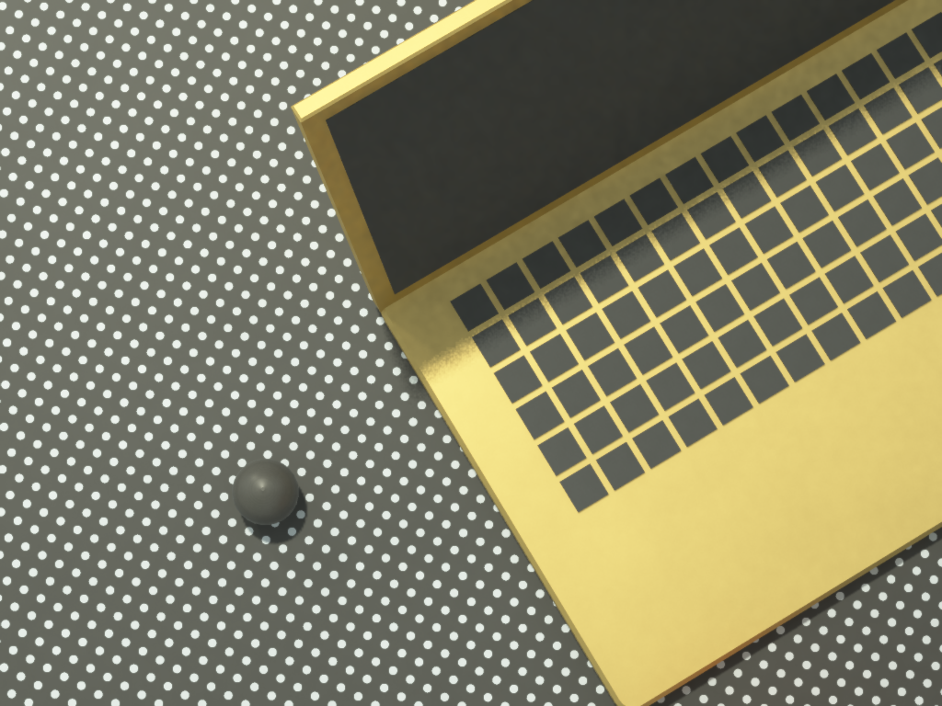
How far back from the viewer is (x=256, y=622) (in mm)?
1039

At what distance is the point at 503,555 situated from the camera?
1.045 meters

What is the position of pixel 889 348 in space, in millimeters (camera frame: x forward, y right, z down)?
(1048, 188, -2)

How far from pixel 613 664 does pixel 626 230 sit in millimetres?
195

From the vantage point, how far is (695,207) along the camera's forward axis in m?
1.055

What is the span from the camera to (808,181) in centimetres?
105.8

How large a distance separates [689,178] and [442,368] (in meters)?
0.142

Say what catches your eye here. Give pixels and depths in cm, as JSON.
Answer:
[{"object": "ball", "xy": [265, 492], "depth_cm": 101.8}]

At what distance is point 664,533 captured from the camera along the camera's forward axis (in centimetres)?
103.5

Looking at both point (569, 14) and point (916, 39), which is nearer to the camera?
point (569, 14)

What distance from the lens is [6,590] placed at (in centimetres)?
104.0

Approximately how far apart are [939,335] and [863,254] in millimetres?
50

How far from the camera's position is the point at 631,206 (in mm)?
1056

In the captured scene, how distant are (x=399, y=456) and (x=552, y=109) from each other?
0.597 feet

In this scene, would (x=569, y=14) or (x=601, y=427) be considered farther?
(x=601, y=427)

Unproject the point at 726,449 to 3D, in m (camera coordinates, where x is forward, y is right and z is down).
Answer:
(1.040, 0.114, 0.043)

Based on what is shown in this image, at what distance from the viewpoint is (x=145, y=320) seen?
3.471 ft

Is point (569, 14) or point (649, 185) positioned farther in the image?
point (649, 185)
